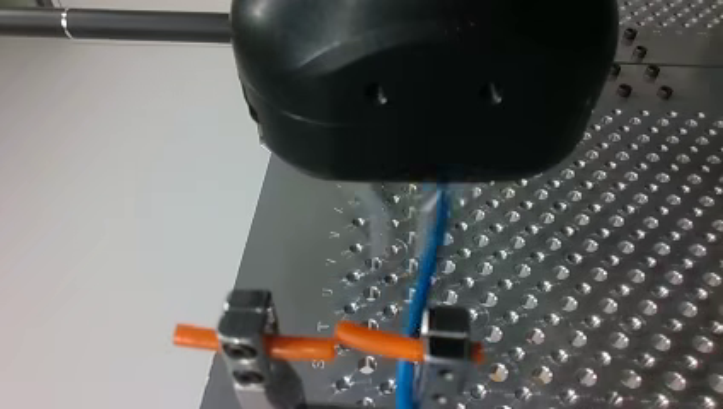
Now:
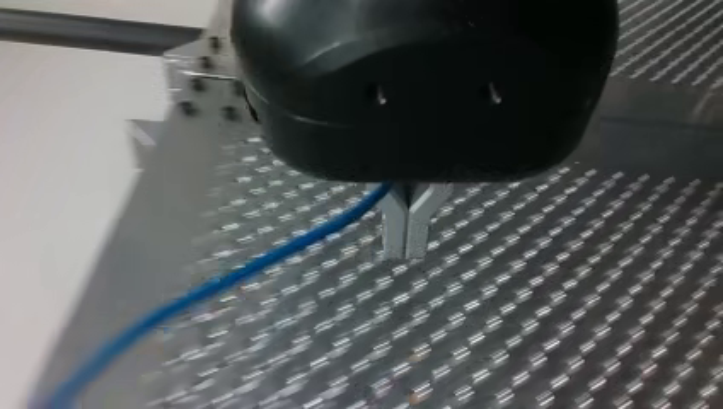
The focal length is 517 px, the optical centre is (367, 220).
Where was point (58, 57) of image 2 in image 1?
[188, 45]
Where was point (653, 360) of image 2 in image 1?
out of view
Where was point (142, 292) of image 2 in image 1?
[299, 228]
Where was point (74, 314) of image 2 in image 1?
[246, 246]
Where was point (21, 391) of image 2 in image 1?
[211, 307]
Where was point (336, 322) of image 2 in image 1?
[474, 250]
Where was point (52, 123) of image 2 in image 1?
[194, 99]
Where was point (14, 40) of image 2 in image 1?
[139, 38]
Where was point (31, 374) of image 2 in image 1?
[218, 294]
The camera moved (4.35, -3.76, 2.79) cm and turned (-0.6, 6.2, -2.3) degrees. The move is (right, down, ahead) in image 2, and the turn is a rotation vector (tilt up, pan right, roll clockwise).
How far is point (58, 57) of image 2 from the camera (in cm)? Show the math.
Match in image 1: (188, 45)
Lens distortion: small
Corrected for the turn = (188, 45) rotated by (0.6, -6.2, 2.3) degrees = (130, 22)
Parallax in x = 130 - 58 = 72 px
Pixels from centre = 130 - 367 = -237 px
Depth = (focal length × move right - pixels from centre × move ahead) / parallax = (517 × 4.35 - (-237) × 2.79) / 72 = (2248.95 - (-661.23)) / 72 = 2910.18 / 72 = 40.4 cm
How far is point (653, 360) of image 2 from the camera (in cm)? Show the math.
Match in image 1: out of view, so can't triangulate
Depth by eye ≈ 27.4 cm
